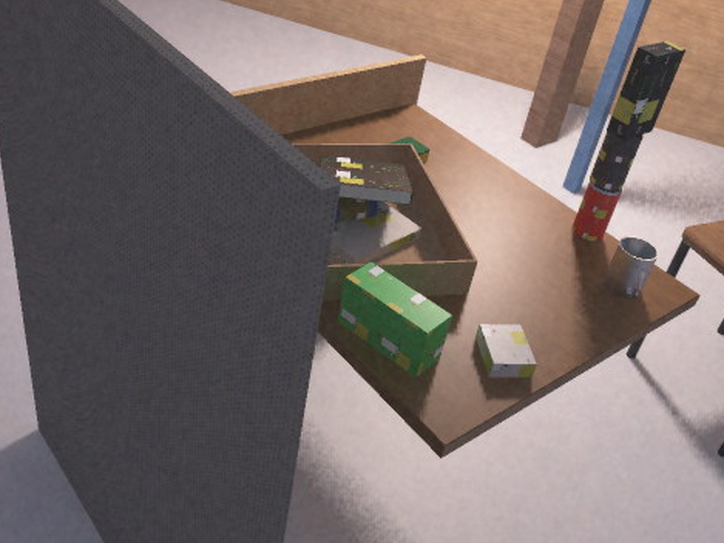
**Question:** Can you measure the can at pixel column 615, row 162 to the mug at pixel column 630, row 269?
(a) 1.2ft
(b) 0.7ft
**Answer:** b

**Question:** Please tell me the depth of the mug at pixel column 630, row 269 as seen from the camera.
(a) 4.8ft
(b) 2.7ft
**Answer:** a

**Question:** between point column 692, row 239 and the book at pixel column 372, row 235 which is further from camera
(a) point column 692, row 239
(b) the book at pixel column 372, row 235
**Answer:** a

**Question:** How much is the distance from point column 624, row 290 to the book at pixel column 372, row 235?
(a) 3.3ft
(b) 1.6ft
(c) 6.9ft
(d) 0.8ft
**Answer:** b

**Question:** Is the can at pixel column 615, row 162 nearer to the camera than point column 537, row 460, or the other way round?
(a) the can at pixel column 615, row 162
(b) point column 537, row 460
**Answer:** a

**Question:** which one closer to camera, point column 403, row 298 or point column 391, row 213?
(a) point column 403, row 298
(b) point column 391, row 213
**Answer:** a

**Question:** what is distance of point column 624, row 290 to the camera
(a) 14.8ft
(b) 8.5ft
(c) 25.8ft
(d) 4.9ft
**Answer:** d

